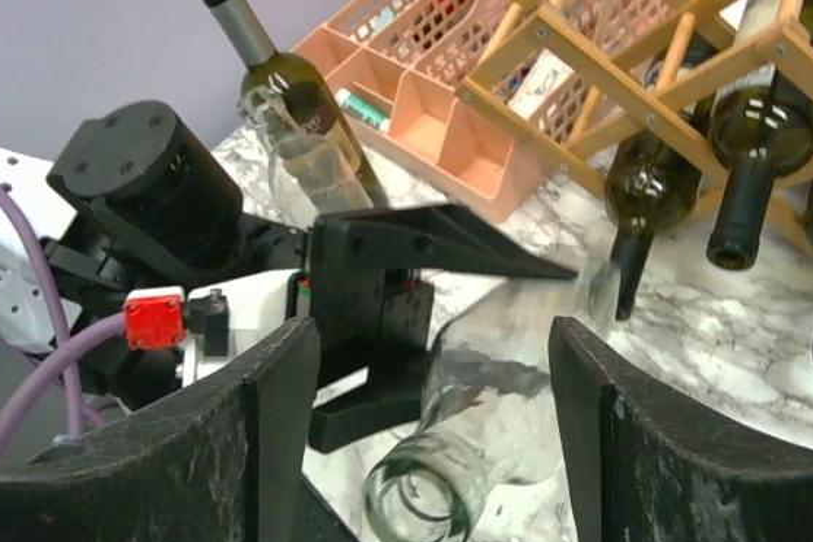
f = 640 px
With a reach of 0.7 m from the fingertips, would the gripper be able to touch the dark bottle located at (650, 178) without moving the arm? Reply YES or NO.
YES
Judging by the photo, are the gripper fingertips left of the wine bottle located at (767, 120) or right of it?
Left
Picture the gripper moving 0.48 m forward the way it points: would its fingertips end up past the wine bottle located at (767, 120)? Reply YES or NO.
YES
